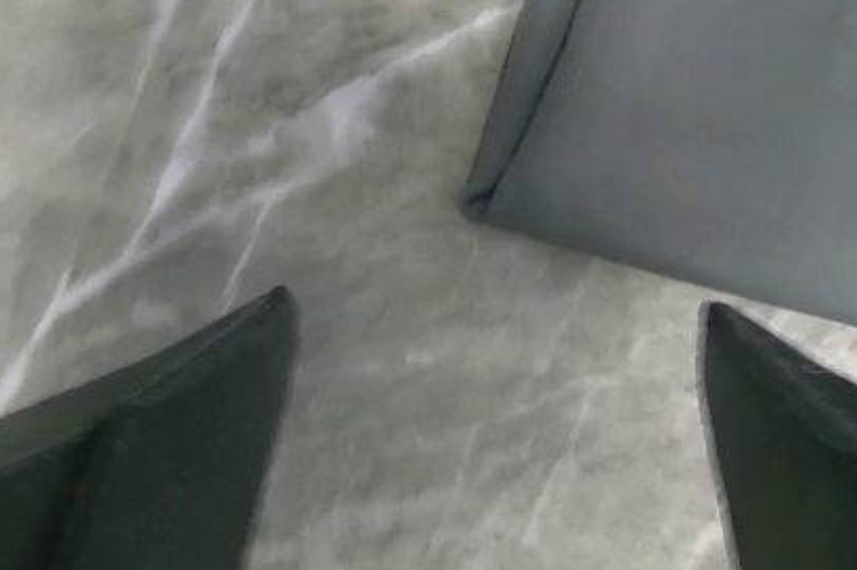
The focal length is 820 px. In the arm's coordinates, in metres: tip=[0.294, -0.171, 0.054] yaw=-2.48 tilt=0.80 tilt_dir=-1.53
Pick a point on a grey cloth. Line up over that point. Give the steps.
Grey cloth: pixel (826, 40)
Where the gripper would land: (403, 253)
Gap right in the picture ≈ 0.126 m
Gap up in the picture ≈ 0.046 m
Picture right, in the arm's axes = (cos(yaw), sin(yaw)) = (cos(-2.48), sin(-2.48)) = (-0.789, -0.614)
Picture up, in the arm's axes = (-sin(yaw), cos(yaw)) = (0.614, -0.789)
Move = gap right * picture right + gap up * picture up = 0.126 * (-0.789, -0.614) + 0.046 * (0.614, -0.789) = (-0.071, -0.114) m
New position = tip + move = (0.294, -0.171) + (-0.071, -0.114) = (0.223, -0.285) m
Length of the move = sqrt((-0.071)^2 + (-0.114)^2) = 0.134 m
Lined up already (within 0.02 m)? 0.134 >= 0.02, so no
